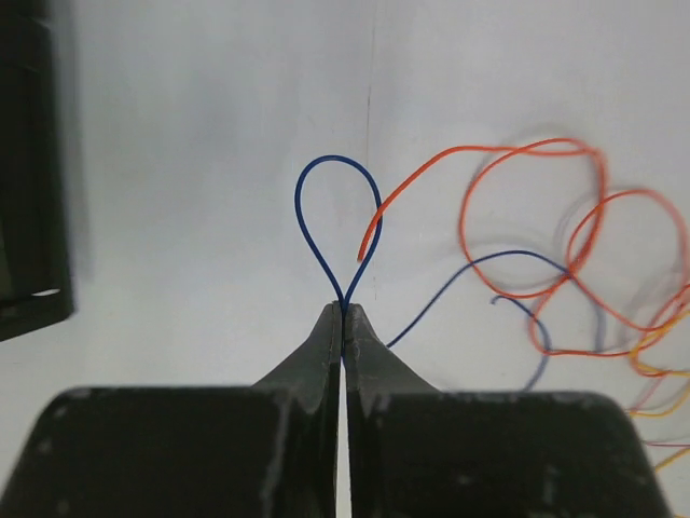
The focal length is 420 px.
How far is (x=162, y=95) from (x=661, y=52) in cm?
24.4

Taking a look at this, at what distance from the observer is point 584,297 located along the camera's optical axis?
25.1cm

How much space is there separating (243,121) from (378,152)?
0.220 feet

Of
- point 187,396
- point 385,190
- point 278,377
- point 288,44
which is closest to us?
point 187,396

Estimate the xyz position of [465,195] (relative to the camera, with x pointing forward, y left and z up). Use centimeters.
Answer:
(22.2, -6.2, 3.5)

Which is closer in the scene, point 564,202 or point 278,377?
point 278,377

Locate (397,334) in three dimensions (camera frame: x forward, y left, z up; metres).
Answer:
(0.245, -0.028, -0.042)

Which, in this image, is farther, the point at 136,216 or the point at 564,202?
the point at 564,202

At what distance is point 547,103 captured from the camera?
0.693 feet

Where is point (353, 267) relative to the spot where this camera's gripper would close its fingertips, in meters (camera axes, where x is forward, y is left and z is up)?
(0.079, -0.004, 0.015)

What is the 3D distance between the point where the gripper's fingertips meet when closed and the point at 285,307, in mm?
89

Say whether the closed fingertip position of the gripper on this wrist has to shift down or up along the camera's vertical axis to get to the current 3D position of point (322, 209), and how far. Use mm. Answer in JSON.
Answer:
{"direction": "up", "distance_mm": 45}

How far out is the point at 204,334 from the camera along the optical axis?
9.12 inches

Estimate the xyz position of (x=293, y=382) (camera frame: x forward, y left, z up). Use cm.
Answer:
(8.1, 1.1, -2.3)

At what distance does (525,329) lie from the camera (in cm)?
25.4

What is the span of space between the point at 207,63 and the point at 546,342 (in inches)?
9.54

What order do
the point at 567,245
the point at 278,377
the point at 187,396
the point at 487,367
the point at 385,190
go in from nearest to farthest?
the point at 187,396 → the point at 278,377 → the point at 385,190 → the point at 567,245 → the point at 487,367

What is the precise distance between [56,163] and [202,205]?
6.2 cm

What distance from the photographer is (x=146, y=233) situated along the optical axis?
0.211 meters

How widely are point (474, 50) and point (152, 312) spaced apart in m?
0.210

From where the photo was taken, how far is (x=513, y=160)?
21.9 cm

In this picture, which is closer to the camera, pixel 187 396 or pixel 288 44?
pixel 187 396

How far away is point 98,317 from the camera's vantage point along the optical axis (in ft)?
0.728

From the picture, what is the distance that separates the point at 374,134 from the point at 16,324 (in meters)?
0.178

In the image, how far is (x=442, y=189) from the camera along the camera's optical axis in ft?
0.721

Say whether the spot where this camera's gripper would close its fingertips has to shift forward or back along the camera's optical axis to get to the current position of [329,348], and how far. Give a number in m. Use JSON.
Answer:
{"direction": "back", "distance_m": 0.049}

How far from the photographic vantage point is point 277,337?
0.237 m
